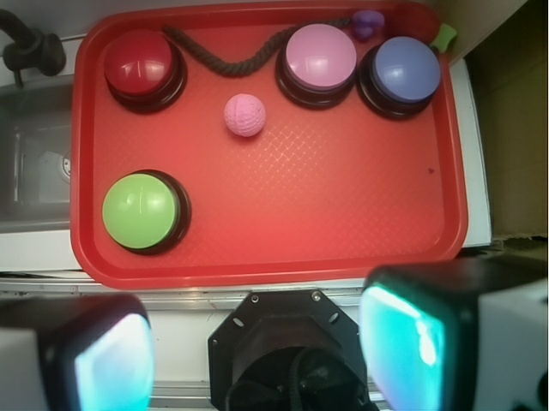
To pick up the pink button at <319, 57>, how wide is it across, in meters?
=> My estimate is 0.070 meters.
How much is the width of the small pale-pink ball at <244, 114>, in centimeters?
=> Probably around 4.1 centimeters.
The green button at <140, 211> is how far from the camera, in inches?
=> It's 10.2 inches away.
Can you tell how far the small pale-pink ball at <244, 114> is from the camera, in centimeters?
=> Approximately 27.2 centimeters.
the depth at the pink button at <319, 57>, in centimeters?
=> About 26.8 centimeters.
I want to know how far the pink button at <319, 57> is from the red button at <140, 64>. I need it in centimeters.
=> 17.5 centimeters
